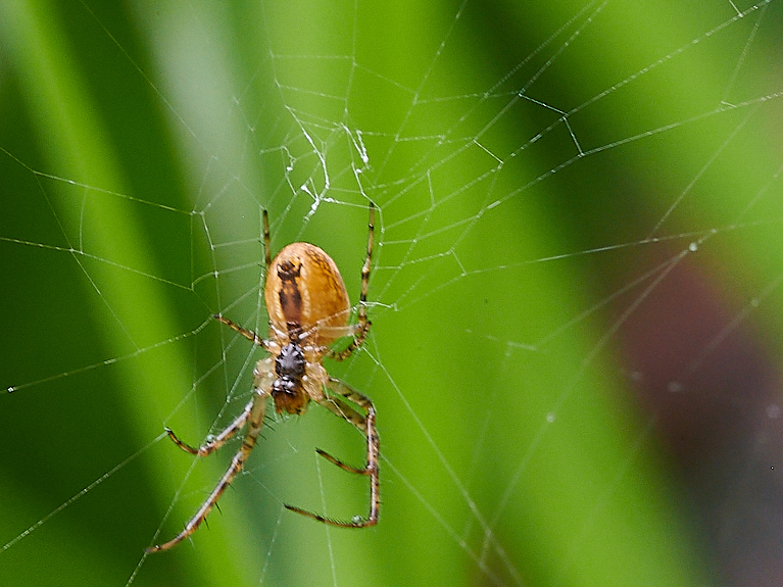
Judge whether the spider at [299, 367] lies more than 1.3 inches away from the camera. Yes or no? yes
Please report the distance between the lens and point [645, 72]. 2.3 inches
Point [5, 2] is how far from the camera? 2.1 inches
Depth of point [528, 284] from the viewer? 2.3 inches
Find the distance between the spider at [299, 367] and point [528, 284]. 0.5 inches
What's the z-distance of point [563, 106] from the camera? 2.4 inches
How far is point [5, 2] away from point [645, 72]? 0.9 inches
